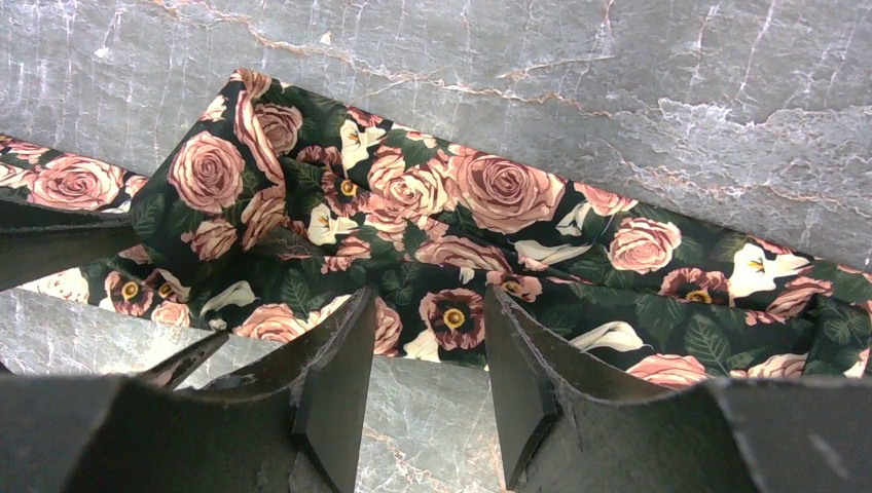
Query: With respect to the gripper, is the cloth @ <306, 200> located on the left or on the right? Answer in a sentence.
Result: With the gripper as reference, the cloth @ <306, 200> sits to the left.
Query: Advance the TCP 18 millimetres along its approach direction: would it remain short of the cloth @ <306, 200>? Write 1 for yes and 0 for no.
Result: 1
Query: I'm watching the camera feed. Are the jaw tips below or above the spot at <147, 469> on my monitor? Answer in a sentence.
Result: In the camera image, the jaw tips are above the spot at <147, 469>.
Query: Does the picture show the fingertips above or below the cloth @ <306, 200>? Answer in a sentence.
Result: In the picture, the fingertips are below the cloth @ <306, 200>.
